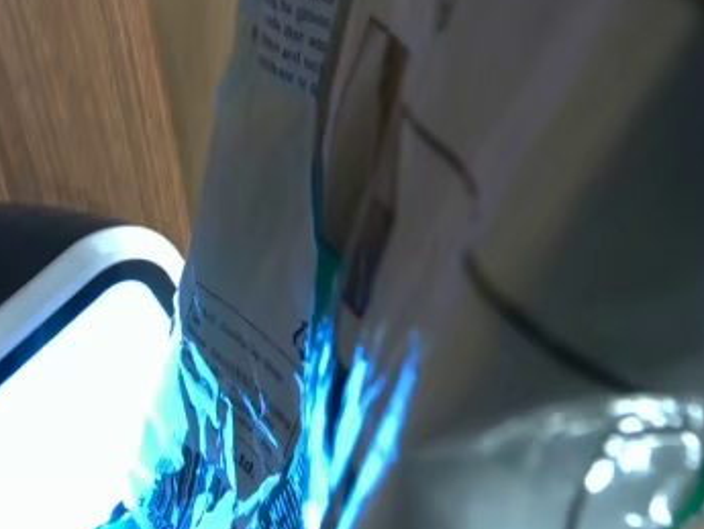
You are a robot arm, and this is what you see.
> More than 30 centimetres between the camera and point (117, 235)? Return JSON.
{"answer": false}
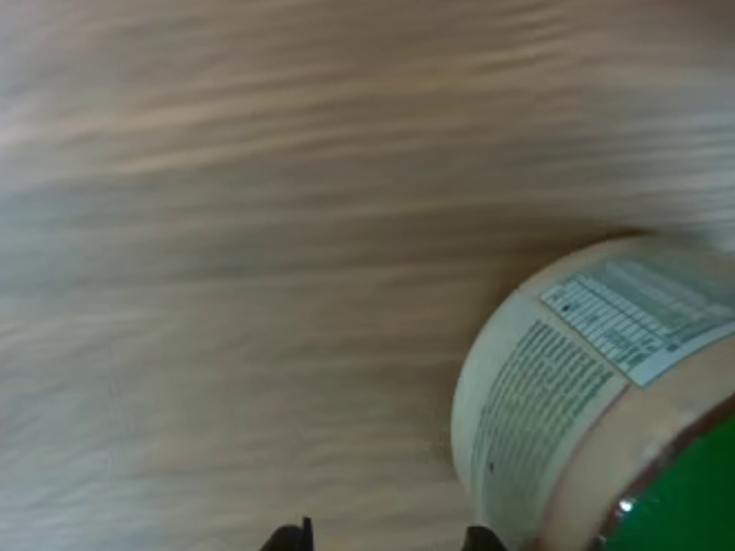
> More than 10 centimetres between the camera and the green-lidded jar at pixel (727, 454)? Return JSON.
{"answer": false}
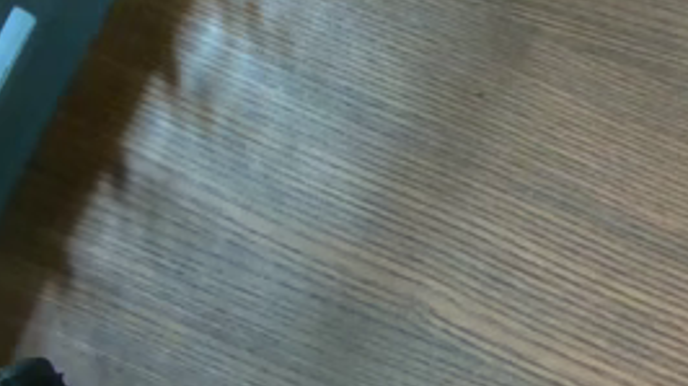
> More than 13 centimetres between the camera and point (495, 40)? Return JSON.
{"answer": true}
